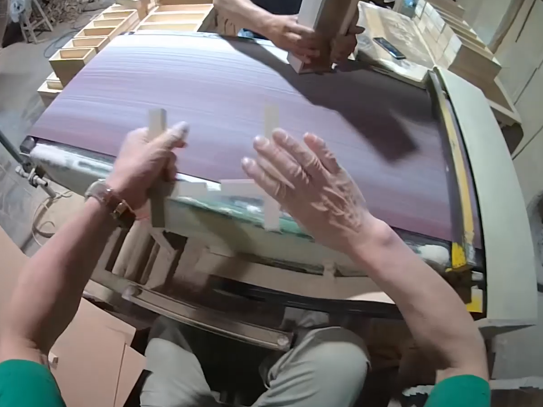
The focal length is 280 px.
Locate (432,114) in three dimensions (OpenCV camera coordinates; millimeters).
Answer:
(429, -226, 613)

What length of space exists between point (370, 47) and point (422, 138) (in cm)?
68.1

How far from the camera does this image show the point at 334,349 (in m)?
0.32

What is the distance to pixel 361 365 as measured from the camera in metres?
0.31

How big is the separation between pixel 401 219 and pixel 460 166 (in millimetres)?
194

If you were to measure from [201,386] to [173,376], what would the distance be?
0.07m

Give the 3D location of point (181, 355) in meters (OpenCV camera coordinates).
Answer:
(-0.204, 0.362, 0.560)

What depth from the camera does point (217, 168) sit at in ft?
1.62

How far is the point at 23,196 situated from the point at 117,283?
3.360ft

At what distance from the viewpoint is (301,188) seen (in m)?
0.29

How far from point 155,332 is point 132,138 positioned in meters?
0.55

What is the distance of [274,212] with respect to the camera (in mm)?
333

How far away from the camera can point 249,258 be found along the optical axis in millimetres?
588

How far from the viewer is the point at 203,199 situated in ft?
1.46

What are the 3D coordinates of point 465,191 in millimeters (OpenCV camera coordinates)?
(390, -19, 455)

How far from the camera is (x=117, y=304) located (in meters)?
0.95

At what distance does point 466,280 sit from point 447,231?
11.1cm

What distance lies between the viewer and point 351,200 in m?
0.30
